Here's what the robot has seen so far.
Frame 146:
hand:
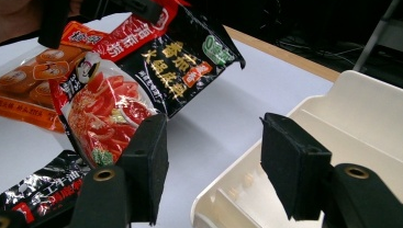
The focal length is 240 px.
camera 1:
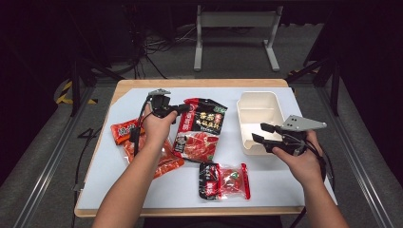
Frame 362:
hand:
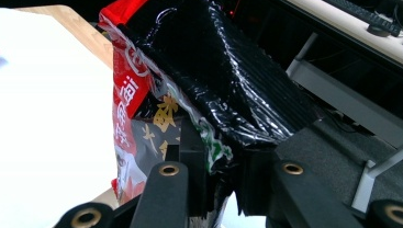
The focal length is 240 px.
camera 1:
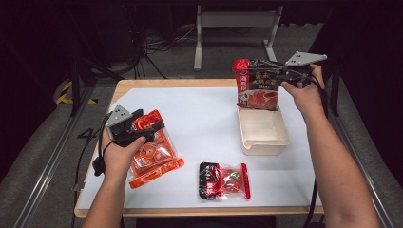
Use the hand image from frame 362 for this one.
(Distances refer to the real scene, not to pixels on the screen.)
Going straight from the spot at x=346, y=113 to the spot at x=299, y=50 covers 635 millimetres.
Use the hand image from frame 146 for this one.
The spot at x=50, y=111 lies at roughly 308 millimetres from the camera.
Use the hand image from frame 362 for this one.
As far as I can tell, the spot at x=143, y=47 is 96 millimetres from the camera.
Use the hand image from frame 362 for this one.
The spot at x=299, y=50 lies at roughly 1857 millimetres from the camera.
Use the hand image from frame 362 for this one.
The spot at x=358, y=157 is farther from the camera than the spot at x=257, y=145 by 1544 millimetres.
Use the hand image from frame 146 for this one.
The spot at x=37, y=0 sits 266 millimetres from the camera.
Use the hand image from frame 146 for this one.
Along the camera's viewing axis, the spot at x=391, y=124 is 248 millimetres out.
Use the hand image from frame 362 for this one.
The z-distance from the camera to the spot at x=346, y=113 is 1478 millimetres.
